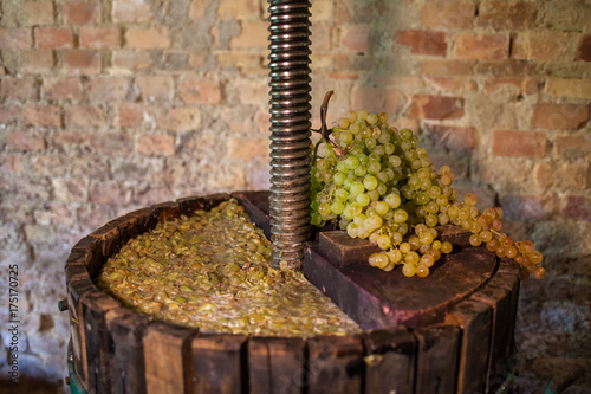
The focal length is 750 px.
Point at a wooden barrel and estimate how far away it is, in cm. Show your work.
Location: (381, 302)
Opposite edges: (72, 320), (512, 323)
Span in pixels = √((512 - 72)² + (323 - 320)²) = 440 px
Physical span ≈ 47.5 cm
Depth = focal length × physical span / span in pixels = 750 × 47.5 / 440 = 81.0 cm
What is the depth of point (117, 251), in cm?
104.9
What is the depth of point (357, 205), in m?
0.927
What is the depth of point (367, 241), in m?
0.924
